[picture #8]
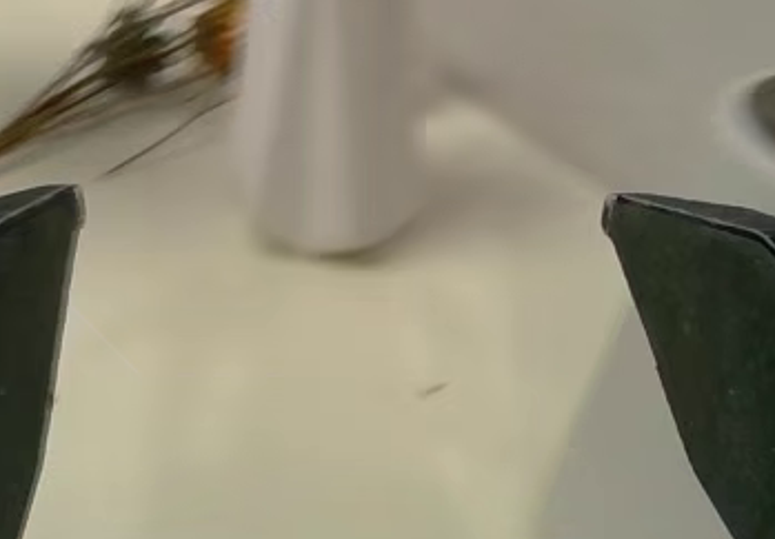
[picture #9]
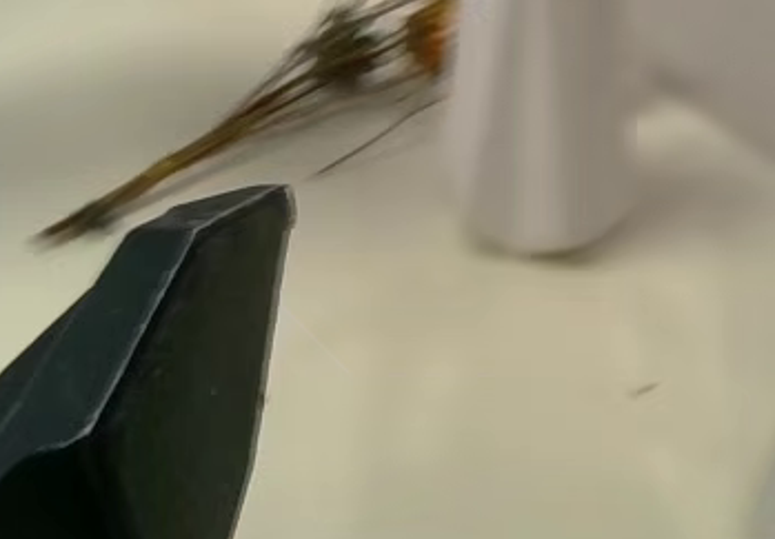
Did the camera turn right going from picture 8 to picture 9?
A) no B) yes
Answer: A
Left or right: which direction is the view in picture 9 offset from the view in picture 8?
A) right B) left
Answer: B
